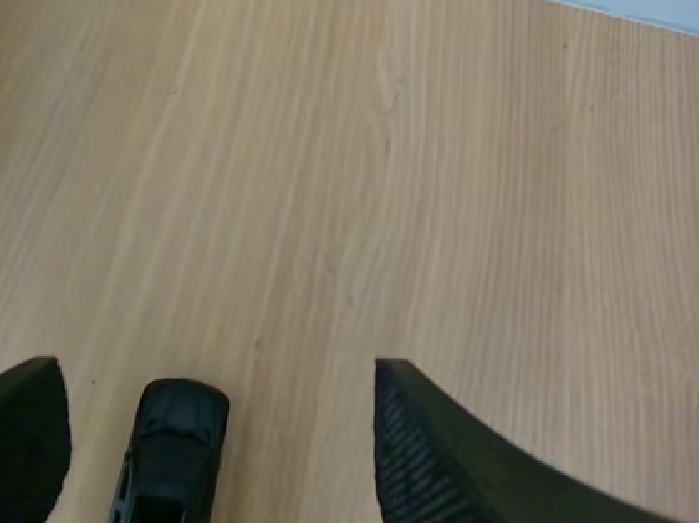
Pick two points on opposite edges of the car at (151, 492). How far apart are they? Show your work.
Actual size ~ 2.7 cm
Edge pixels: (117, 486), (211, 504)
Size in the image = sqrt((211 - 117)**2 + (504 - 486)**2) = 96 px
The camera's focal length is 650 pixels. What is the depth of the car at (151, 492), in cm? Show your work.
Distance from the camera = focal length * actual size / size in the image = 650 * 2.7 / 96 = 18.3 cm
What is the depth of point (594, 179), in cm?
26.0
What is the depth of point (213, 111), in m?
0.25
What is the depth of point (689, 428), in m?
0.22
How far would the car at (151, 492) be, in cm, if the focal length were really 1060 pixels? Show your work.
Distance from the camera = focal length * actual size / size in the image = 1060 * 2.7 / 96 = 29.8 cm
